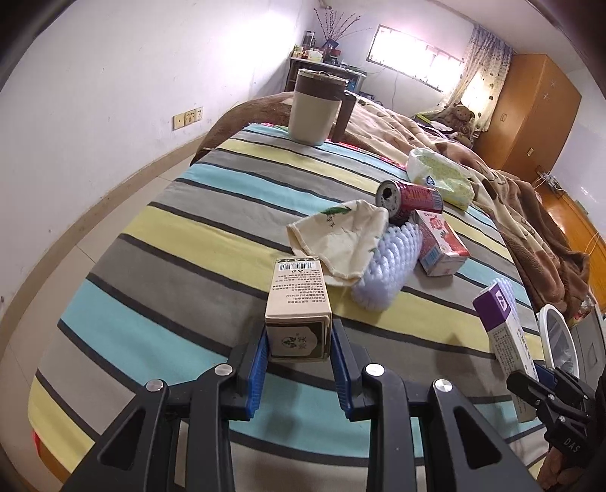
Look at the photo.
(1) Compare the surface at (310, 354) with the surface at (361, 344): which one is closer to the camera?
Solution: surface at (310, 354)
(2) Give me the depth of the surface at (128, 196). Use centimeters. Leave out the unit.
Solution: 88.8
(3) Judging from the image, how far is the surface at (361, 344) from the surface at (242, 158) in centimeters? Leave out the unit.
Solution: 28.0
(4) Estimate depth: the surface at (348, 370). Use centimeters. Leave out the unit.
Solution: 7.9
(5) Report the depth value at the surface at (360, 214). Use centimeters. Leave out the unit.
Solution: 21.1
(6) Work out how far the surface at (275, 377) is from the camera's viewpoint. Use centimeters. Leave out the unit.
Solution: 13.6
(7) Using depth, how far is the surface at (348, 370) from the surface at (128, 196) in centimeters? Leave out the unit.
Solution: 124.8
